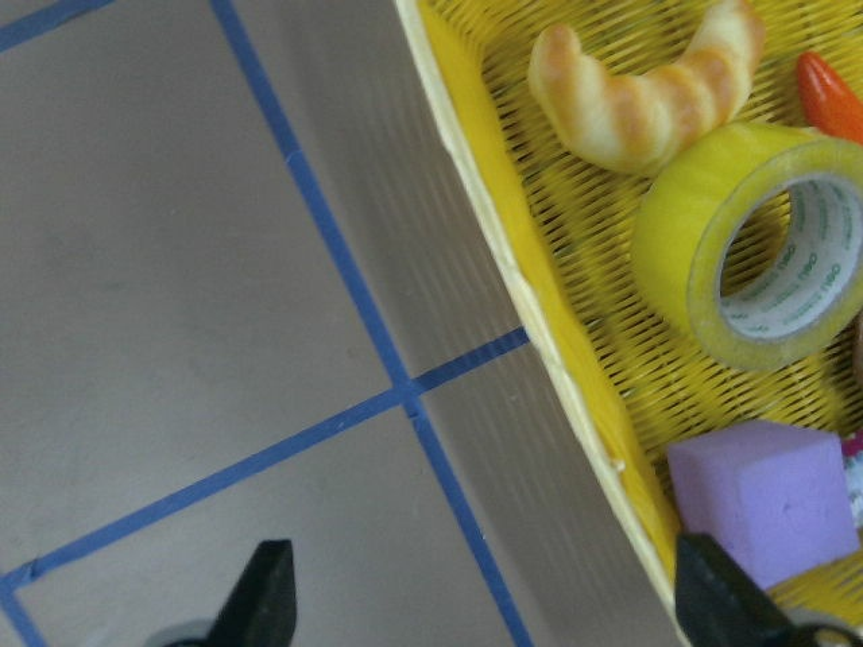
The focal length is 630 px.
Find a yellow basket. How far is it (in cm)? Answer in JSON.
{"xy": [637, 384], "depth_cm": 34.6}
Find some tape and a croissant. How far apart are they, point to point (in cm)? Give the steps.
Tape: at (786, 316), depth ≈ 31.2 cm
Croissant: at (627, 124), depth ≈ 28.8 cm
Difference in the image plane ≈ 12.4 cm
Depth difference = 31.2 − 28.8 = 2.4 cm
Total distance = √(difference in the image plane² + depth difference²) = √(12.4² + 2.4²) = 12.6 cm
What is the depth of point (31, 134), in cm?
29.6
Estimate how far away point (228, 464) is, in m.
0.33
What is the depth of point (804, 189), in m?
0.31
